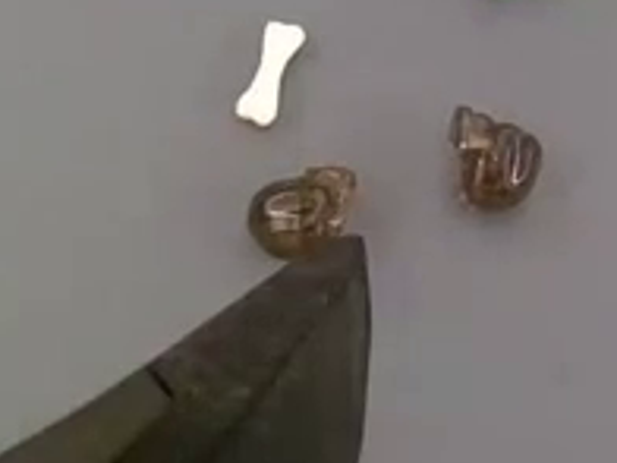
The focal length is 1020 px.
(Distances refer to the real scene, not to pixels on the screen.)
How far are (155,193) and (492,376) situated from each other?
3.38 inches

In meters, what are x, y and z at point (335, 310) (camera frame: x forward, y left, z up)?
(0.089, -0.003, -0.007)

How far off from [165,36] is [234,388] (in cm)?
18.3

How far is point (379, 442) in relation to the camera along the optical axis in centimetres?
22.4

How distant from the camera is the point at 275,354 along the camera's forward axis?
0.08 m

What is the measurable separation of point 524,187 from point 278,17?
72mm

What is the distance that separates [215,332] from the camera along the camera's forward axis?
0.09 m

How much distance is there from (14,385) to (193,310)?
40 mm

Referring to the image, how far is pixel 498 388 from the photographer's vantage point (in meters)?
0.22

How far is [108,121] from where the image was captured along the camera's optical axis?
24.3 cm

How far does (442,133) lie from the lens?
0.24 metres

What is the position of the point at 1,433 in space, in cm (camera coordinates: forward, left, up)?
(23.2, 6.3, -4.1)

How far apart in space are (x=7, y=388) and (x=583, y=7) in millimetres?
156

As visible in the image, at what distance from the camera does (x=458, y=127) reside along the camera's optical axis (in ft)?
0.76

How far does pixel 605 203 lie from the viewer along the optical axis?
230mm

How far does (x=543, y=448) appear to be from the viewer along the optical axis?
0.22 m

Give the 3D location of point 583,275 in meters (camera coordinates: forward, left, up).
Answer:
(0.227, -0.063, -0.010)

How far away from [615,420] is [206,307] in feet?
0.30
